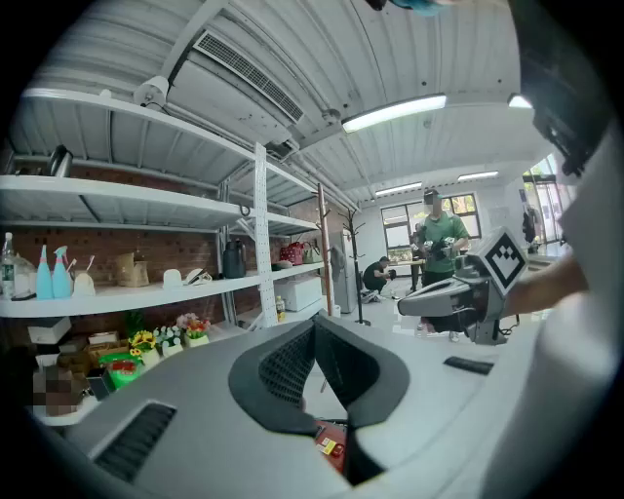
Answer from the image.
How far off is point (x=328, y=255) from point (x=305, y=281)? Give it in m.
About 0.43 metres, straight-line.

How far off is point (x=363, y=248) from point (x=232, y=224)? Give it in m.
About 4.65 metres, straight-line.

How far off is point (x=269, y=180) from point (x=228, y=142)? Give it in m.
About 0.59 metres, straight-line.

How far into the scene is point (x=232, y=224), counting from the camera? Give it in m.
1.25 metres, roughly.

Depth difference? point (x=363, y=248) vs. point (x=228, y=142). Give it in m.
Point (x=363, y=248) is 4.43 metres farther back.

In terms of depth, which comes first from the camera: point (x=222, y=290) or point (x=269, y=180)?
It looks like point (x=222, y=290) is nearer.

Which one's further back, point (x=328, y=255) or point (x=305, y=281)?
I'd go with point (x=305, y=281).

